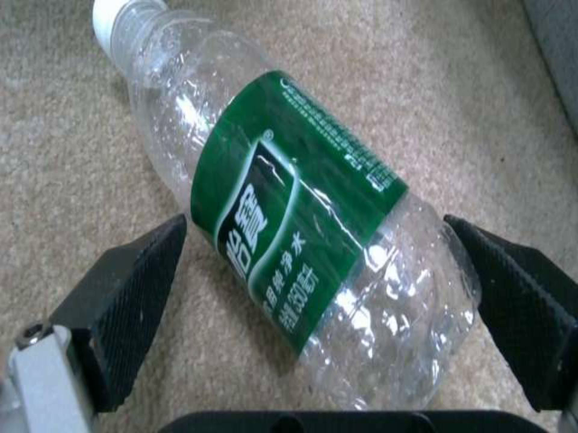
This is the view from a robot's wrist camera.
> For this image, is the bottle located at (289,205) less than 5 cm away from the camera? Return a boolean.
false
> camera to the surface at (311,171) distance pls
approx. 9.4 cm
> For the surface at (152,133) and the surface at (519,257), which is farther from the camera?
the surface at (152,133)
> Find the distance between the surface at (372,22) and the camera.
approx. 21.3 cm
